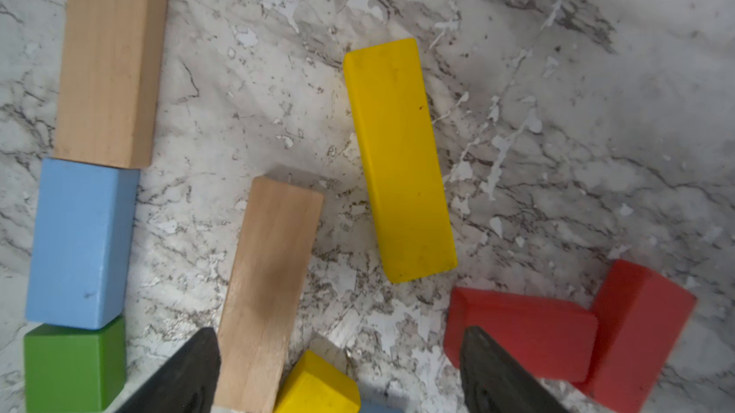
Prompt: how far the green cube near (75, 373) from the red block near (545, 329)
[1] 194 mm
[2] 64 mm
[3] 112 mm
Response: [1] 194 mm

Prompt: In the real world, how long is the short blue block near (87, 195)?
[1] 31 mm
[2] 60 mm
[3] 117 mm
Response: [2] 60 mm

